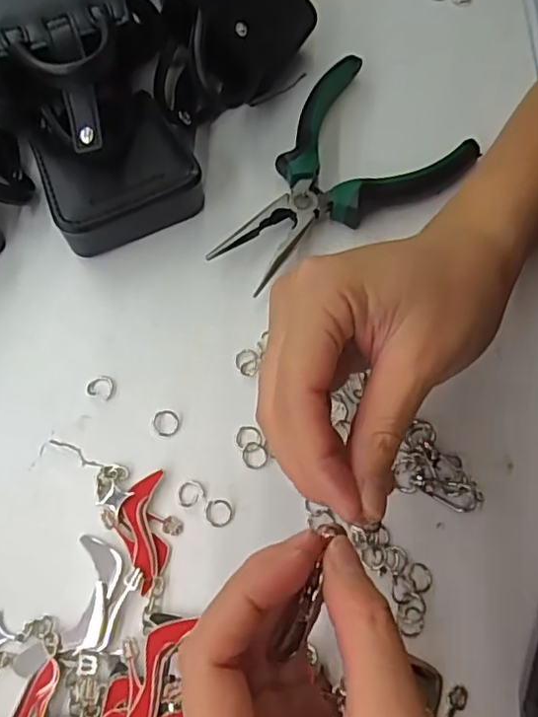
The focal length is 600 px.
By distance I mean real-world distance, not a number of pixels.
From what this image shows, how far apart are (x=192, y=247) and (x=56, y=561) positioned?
0.17m

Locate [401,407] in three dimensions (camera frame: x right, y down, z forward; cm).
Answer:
(4.4, 1.6, 19.9)

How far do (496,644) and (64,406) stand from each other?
22.4 centimetres

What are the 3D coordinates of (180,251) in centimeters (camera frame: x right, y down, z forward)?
(-4.8, -5.8, 32.2)

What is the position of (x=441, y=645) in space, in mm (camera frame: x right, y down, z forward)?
(74, 123, 258)

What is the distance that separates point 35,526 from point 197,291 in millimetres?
139

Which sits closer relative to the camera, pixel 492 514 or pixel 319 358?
pixel 319 358

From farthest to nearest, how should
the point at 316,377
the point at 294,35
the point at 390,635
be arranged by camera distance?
the point at 294,35
the point at 316,377
the point at 390,635

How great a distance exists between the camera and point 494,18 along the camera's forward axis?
38.8cm

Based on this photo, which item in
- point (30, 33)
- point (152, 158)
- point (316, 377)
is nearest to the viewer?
point (316, 377)

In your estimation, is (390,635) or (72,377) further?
(72,377)

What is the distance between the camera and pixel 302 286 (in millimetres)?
198

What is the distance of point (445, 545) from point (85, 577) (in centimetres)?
16.2

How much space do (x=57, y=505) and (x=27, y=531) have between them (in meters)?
0.02

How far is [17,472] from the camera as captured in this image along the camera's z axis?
0.28 meters

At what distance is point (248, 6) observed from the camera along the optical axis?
314mm

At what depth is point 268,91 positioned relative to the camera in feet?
1.16

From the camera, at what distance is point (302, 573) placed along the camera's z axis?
0.18m

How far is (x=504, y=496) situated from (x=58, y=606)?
0.21 metres

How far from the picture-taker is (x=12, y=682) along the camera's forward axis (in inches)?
9.85

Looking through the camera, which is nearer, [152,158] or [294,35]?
[152,158]

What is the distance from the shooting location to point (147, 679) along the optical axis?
0.804 ft

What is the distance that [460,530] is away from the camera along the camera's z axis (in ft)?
0.91
